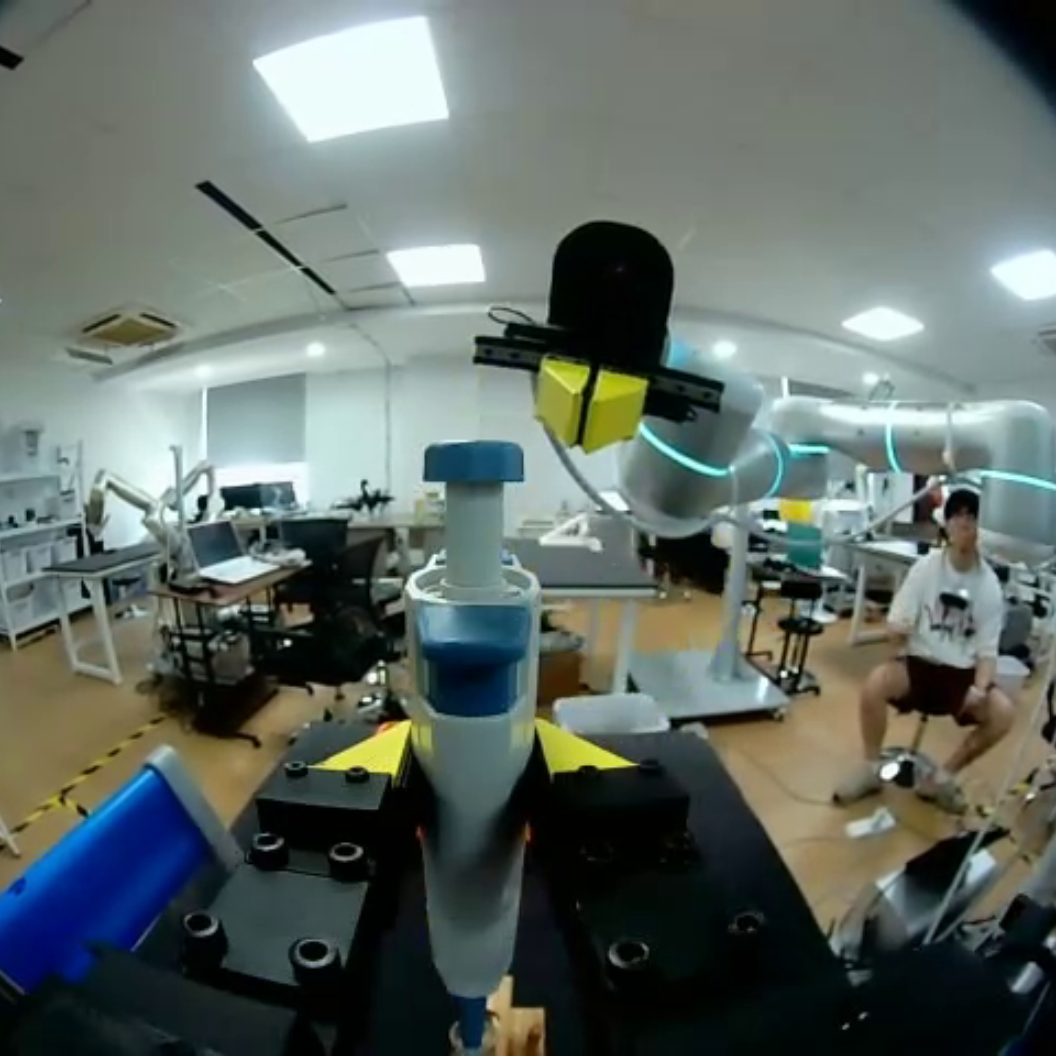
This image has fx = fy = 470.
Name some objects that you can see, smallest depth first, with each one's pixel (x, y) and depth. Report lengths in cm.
black office chair: [344, 639]; 171.7 cm
white plastic box: [628, 711]; 172.5 cm
black office chair: [361, 564]; 206.1 cm
computer monitor: [212, 542]; 206.7 cm
laptop: [216, 546]; 209.0 cm
black stool: [793, 676]; 223.5 cm
computer monitor: [322, 540]; 392.2 cm
computer monitor: [243, 496]; 539.7 cm
computer monitor: [280, 496]; 546.7 cm

